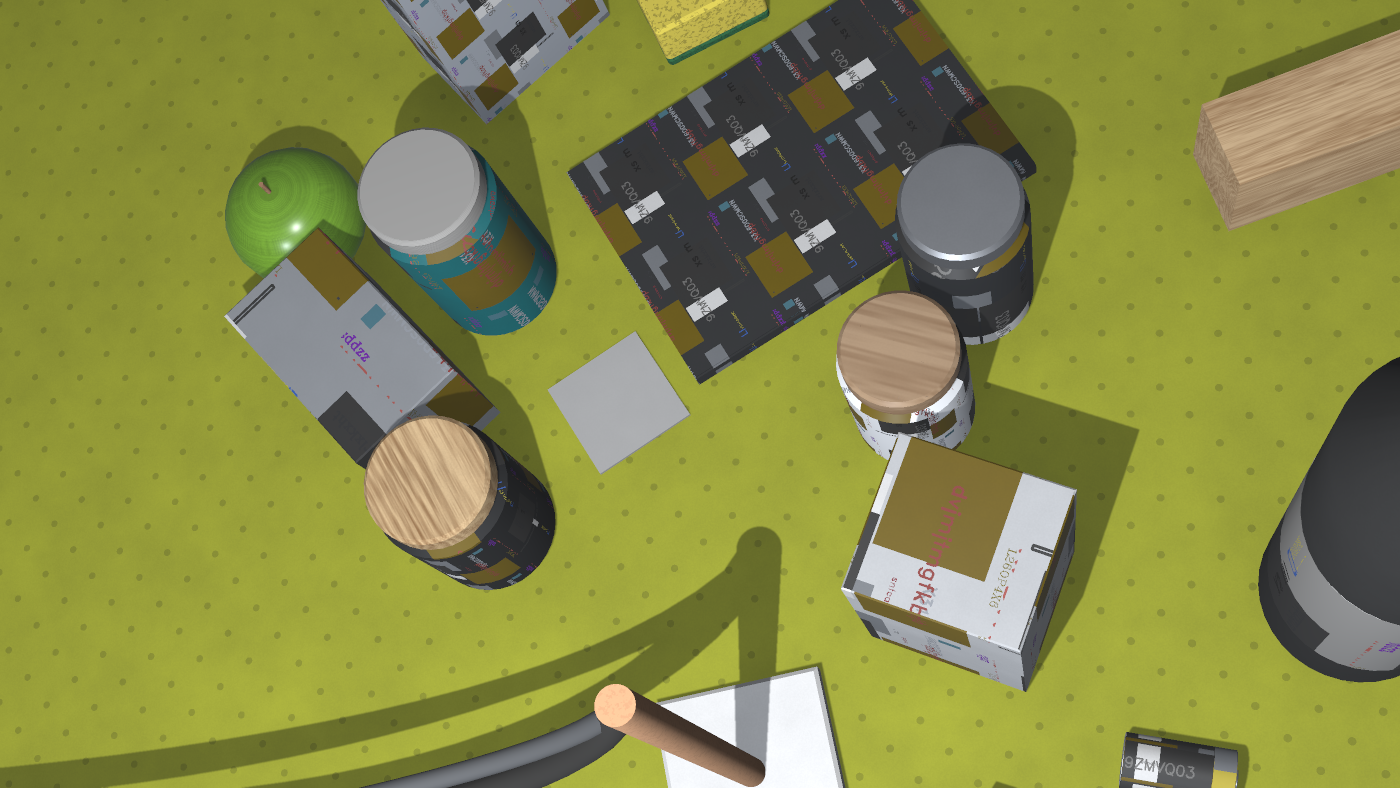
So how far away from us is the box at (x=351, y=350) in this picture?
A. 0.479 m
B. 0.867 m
B. 0.867 m
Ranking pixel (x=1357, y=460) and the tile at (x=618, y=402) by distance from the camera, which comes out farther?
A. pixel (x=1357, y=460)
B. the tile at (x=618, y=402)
B. the tile at (x=618, y=402)
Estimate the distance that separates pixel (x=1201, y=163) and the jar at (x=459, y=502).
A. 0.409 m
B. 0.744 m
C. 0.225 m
A. 0.409 m
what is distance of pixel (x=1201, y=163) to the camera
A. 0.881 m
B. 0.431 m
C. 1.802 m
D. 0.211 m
A. 0.881 m
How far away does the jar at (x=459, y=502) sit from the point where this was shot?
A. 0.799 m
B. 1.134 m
A. 0.799 m
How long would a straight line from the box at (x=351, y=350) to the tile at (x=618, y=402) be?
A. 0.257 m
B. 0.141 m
B. 0.141 m
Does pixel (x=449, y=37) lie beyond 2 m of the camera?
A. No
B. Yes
A. No
